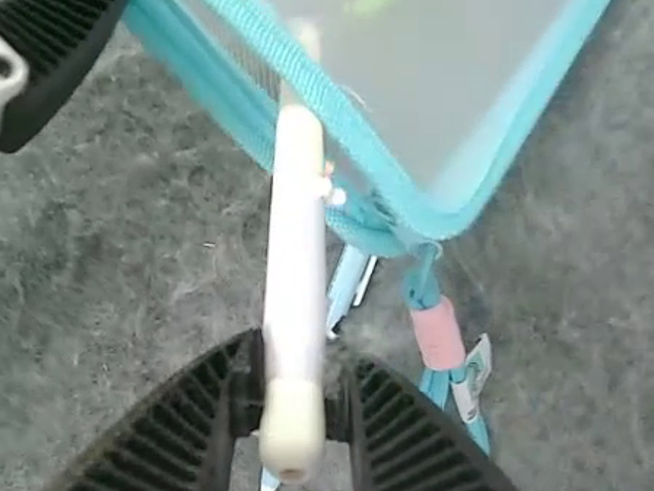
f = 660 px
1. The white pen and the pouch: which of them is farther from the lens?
the pouch
